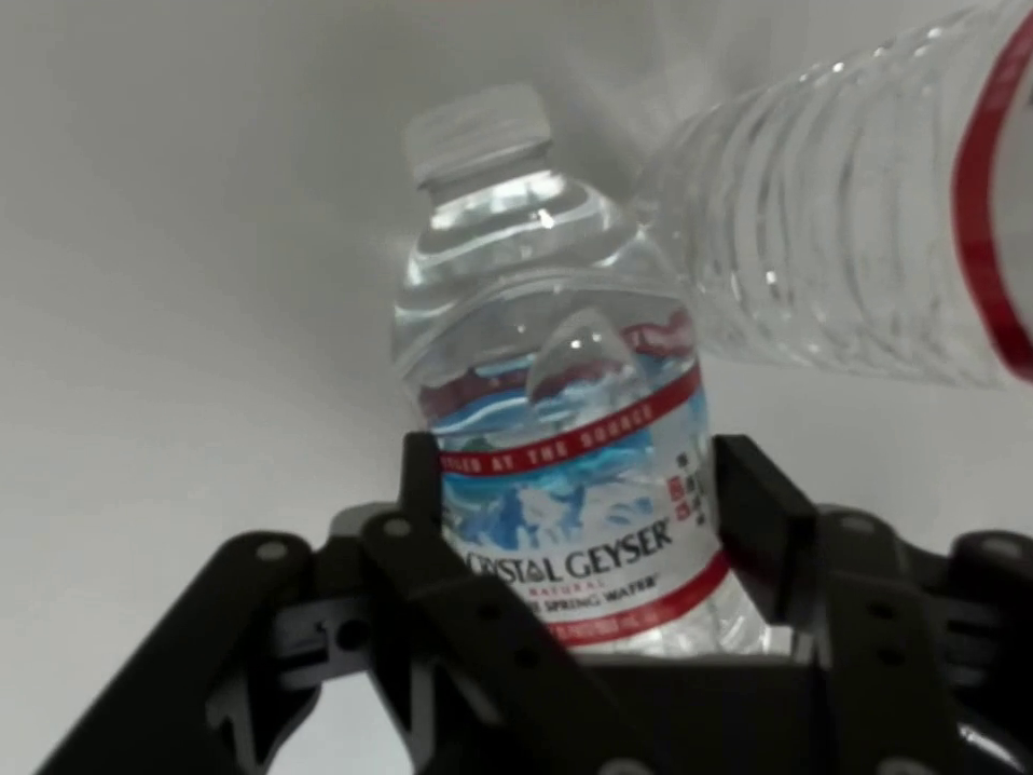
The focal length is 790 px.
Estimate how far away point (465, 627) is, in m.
0.09
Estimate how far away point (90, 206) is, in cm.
17.1
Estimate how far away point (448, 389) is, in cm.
15.0
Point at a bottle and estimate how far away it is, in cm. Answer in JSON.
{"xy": [827, 225], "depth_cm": 13.2}
